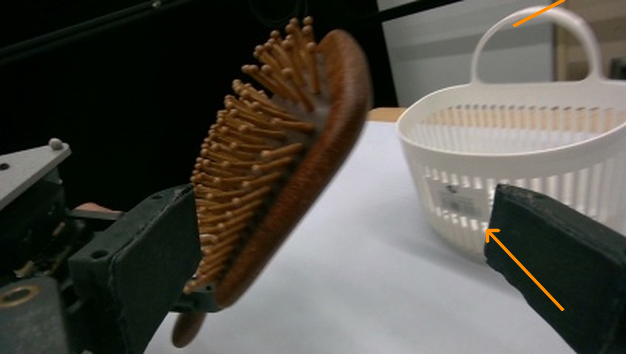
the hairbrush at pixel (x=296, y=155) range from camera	113mm.
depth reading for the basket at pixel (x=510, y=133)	281mm.
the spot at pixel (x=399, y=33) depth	1557mm.
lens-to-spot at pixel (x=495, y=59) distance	1311mm.
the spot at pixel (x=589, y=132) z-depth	229mm.
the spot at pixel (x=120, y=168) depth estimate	1144mm.
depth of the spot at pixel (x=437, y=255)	270mm.
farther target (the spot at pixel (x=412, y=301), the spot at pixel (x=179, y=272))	The spot at pixel (x=412, y=301).
